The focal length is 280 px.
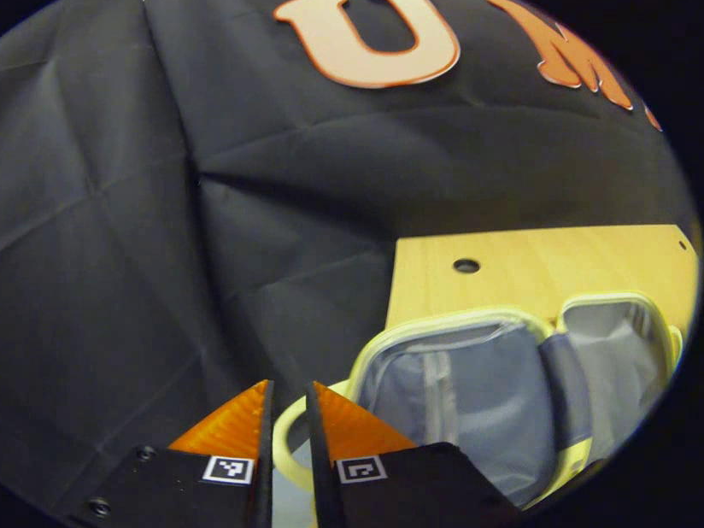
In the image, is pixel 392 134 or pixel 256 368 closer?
pixel 392 134

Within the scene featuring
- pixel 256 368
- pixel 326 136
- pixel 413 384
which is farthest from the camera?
pixel 256 368

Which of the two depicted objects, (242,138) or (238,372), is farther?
(238,372)

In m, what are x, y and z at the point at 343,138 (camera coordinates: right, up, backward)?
(-0.004, 0.275, -0.483)

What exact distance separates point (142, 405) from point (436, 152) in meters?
0.778

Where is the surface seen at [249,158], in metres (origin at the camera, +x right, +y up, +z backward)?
(-0.207, 0.260, -0.516)

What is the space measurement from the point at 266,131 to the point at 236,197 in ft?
0.615

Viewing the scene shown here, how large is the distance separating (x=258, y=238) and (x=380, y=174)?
1.056 ft

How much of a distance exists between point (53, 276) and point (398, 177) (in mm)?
650

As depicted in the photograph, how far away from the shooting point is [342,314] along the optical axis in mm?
728

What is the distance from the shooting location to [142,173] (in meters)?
0.371

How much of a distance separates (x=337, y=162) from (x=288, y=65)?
10.08 inches

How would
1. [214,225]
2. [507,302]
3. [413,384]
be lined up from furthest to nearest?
[214,225] > [507,302] > [413,384]

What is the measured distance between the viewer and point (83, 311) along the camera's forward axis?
263mm

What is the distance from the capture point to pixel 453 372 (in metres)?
0.270

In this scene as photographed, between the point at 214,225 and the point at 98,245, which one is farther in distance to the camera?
the point at 214,225

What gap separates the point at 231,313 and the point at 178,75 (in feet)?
2.225

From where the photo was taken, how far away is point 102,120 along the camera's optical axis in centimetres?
26.7

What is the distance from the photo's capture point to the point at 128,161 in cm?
34.0

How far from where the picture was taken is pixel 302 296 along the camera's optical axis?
68.8cm

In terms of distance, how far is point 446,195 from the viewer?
1.755ft

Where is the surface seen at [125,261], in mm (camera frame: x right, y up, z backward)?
(-379, 6, -347)

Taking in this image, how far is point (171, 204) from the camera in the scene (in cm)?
44.0
